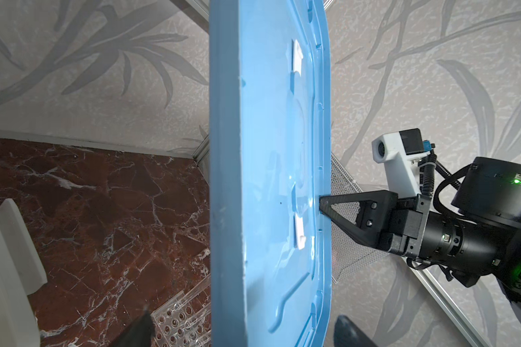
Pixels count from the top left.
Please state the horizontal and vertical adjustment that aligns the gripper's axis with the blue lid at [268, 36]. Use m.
right by 0.018 meters, up by 0.109 meters
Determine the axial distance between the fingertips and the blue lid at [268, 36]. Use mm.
102 millimeters
